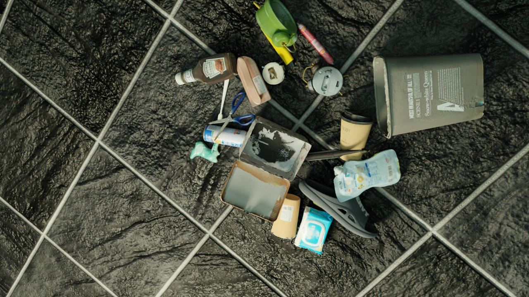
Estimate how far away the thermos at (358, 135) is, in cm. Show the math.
Edge pixels: (359, 112), (344, 161)
True size across the view ~ 14.2 cm
Apparent size = sqrt((359 - 344)**2 + (161 - 112)**2) = 51 px
Focal length ~ 380 px
Depth = focal length * true size / apparent size = 380 * 14.2 / 51 = 105.8 cm
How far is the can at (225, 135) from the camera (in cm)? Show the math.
Edge pixels: (203, 131), (244, 139)
True size across the view ~ 12.8 cm
Apparent size = sqrt((244 - 203)**2 + (139 - 131)**2) = 42 px
Depth = focal length * true size / apparent size = 380 * 12.8 / 42 = 115.8 cm
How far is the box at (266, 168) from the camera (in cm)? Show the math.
Edge pixels: (285, 128), (246, 212)
True size across the view ~ 26.8 cm
Apparent size = sqrt((285 - 246)**2 + (212 - 128)**2) = 93 px
Depth = focal length * true size / apparent size = 380 * 26.8 / 93 = 109.5 cm
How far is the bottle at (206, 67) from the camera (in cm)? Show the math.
Edge pixels: (175, 81), (236, 62)
True size across the view ~ 18.8 cm
Apparent size = sqrt((236 - 175)**2 + (81 - 62)**2) = 64 px
Depth = focal length * true size / apparent size = 380 * 18.8 / 64 = 111.6 cm
